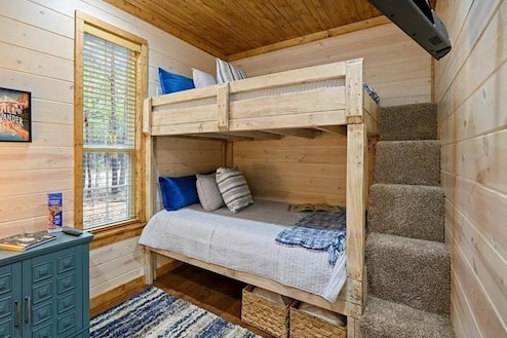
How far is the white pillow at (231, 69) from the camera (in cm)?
244.9
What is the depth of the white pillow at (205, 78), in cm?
266.4
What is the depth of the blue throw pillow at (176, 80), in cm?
266.8
